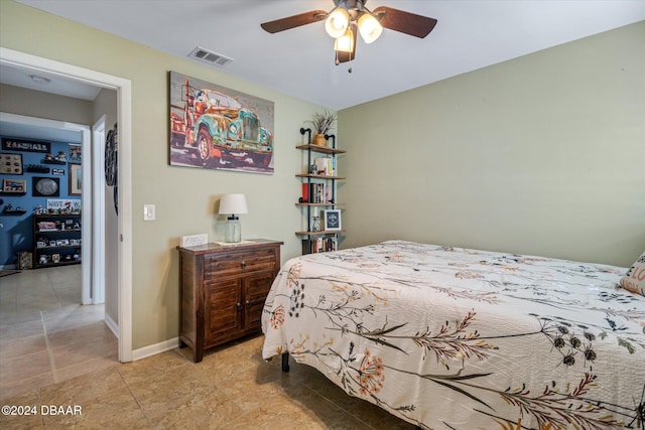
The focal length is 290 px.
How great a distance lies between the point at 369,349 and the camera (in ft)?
4.77

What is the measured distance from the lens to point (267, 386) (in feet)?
6.37

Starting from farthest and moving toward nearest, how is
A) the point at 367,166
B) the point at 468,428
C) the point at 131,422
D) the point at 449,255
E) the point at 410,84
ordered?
the point at 367,166, the point at 410,84, the point at 449,255, the point at 131,422, the point at 468,428

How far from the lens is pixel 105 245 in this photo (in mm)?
3123

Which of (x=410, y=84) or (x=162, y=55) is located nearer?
(x=162, y=55)

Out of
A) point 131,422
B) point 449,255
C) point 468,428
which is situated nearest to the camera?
point 468,428

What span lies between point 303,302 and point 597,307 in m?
1.36

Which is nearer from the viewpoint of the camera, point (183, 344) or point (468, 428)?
point (468, 428)

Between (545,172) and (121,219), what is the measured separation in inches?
134

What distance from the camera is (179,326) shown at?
2520mm

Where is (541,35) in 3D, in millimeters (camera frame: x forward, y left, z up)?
(2150, -1631, 1335)

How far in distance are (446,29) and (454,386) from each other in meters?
2.23

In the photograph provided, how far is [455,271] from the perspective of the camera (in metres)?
1.74

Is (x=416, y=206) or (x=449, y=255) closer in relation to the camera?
(x=449, y=255)

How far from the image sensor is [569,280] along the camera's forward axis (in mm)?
1534

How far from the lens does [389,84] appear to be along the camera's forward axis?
303 centimetres

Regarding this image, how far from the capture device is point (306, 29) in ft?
6.88

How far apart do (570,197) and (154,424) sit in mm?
3200

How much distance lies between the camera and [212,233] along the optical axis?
2.74m

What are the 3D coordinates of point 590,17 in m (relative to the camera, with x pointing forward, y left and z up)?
(1.94, -1.80, 1.33)

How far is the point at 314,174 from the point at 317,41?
5.09 ft

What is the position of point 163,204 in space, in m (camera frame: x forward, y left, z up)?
(2.44, 1.34, 0.08)

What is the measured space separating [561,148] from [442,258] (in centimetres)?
130
